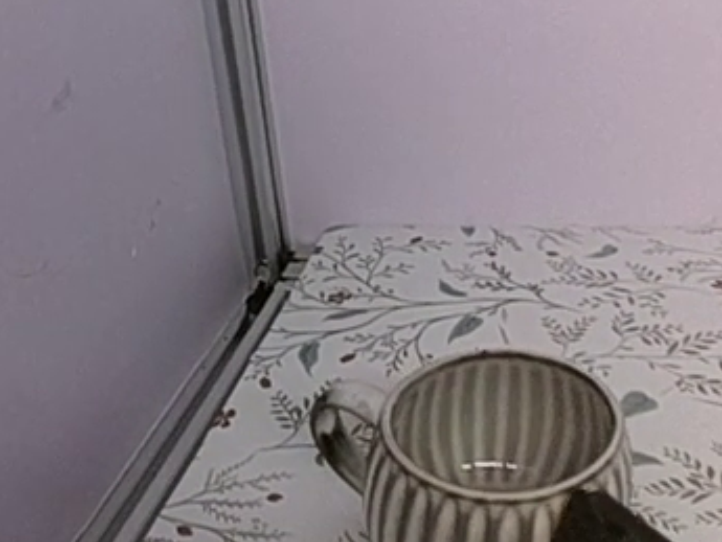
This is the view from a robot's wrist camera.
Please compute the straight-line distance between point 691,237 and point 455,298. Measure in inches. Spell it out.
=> Eight inches
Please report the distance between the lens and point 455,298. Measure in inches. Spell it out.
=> Eighteen inches
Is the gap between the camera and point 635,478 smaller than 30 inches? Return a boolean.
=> True
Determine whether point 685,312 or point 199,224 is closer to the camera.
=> Point 685,312
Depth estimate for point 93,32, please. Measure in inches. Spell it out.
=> Fourteen inches
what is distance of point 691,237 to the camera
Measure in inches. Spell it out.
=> Twenty inches
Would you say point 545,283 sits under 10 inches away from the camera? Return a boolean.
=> False
